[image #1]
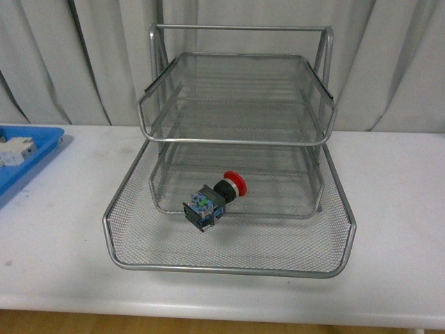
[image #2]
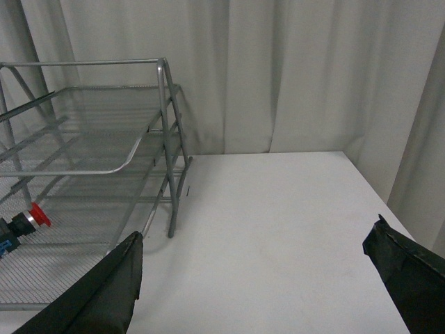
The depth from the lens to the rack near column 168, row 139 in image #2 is 17.0 inches.
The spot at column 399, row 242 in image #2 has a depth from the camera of 3.3 inches.
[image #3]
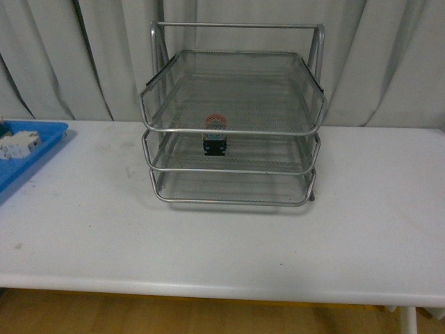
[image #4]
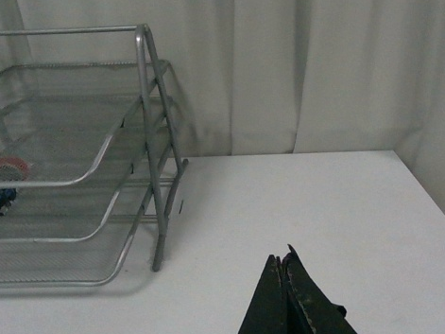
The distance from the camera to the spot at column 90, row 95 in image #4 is 25.3 inches.
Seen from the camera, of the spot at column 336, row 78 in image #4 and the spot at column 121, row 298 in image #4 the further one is the spot at column 336, row 78 in image #4.
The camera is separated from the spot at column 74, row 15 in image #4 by 22.7 inches.
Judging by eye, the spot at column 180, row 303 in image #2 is 14.4 inches from the camera.
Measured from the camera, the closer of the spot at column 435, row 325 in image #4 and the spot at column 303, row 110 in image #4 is the spot at column 435, row 325 in image #4.
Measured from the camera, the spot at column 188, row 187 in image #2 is 23.8 inches away.
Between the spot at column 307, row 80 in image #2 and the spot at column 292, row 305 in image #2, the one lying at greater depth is the spot at column 307, row 80 in image #2.
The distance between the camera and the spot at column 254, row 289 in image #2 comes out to 15.0 inches.
